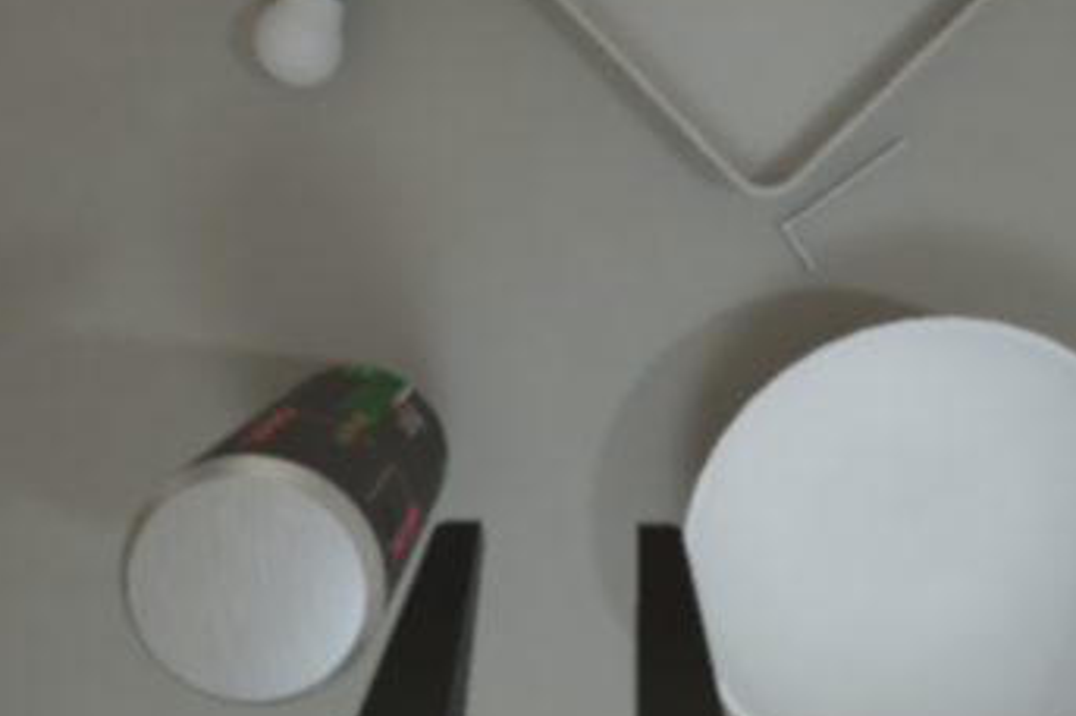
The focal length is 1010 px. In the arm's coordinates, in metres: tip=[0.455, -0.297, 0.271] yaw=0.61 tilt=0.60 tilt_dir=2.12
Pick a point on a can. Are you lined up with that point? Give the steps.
Can: pixel (287, 538)
Going straight down, the gripper lands at: (578, 307)
Gap right in the picture ≈ -0.069 m
Gap up in the picture ≈ -0.041 m
Picture right, in the arm's axes = (cos(yaw), sin(yaw)) = (cos(0.61), sin(0.61)) = (0.820, 0.573)
Picture up, in the arm's axes = (-sin(yaw), cos(yaw)) = (-0.573, 0.820)
Move = gap right × picture right + gap up × picture up = -0.069 × (0.820, 0.573) + (-0.041) × (-0.573, 0.820) = (-0.033, -0.073) m
Goal = tip + move = (0.455, -0.297) + (-0.033, -0.073) = (0.422, -0.370) m
Length of the move = √((-0.033)² + (-0.073)²) = 0.080 m
Lined up (within 0.02 m)? 0.080 ≥ 0.02, so no
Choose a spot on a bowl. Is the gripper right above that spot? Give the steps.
Bowl: pixel (933, 557)
Going straight down, the gripper lands at: (578, 307)
Gap right in the picture ≈ 0.132 m
Gap up in the picture ≈ -0.092 m
Picture right, in the arm's axes = (cos(yaw), sin(yaw)) = (cos(0.61), sin(0.61)) = (0.820, 0.573)
Picture up, in the arm's axes = (-sin(yaw), cos(yaw)) = (-0.573, 0.820)
Move = gap right × picture right + gap up × picture up = 0.132 × (0.820, 0.573) + (-0.092) × (-0.573, 0.820) = (0.161, 0.000) m
Goal = tip + move = (0.455, -0.297) + (0.161, 0.000) = (0.616, -0.297) m
Length of the move = √(0.161² + 0.000²) = 0.161 m
Lined up (within 0.02 m)? 0.161 ≥ 0.02, so no
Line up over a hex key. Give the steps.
Hex key: pixel (829, 196)
Going straight down, the gripper lands at: (578, 307)
Gap right in the picture ≈ 0.088 m
Gap up in the picture ≈ 0.040 m
Picture right, in the arm's axes = (cos(yaw), sin(yaw)) = (cos(0.61), sin(0.61)) = (0.820, 0.573)
Picture up, in the arm's axes = (-sin(yaw), cos(yaw)) = (-0.573, 0.820)
Move = gap right × picture right + gap up × picture up = 0.088 × (0.820, 0.573) + 0.040 × (-0.573, 0.820) = (0.049, 0.083) m
Goal = tip + move = (0.455, -0.297) + (0.049, 0.083) = (0.504, -0.214) m
Length of the move = √(0.049² + 0.083²) = 0.096 m
Already lined up (within 0.02 m)? 0.096 ≥ 0.02, so no
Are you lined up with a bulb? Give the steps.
Bulb: pixel (308, 17)
Going straight down, the gripper lands at: (578, 307)
Gap right in the picture ≈ -0.086 m
Gap up in the picture ≈ 0.095 m
Picture right, in the arm's axes = (cos(yaw), sin(yaw)) = (cos(0.61), sin(0.61)) = (0.820, 0.573)
Picture up, in the arm's axes = (-sin(yaw), cos(yaw)) = (-0.573, 0.820)
Move = gap right × picture right + gap up × picture up = -0.086 × (0.820, 0.573) + 0.095 × (-0.573, 0.820) = (-0.125, 0.029) m
Goal = tip + move = (0.455, -0.297) + (-0.125, 0.029) = (0.330, -0.268) m
Length of the move = √((-0.125)² + 0.029²) = 0.128 m
Lined up (within 0.02 m)? 0.128 ≥ 0.02, so no
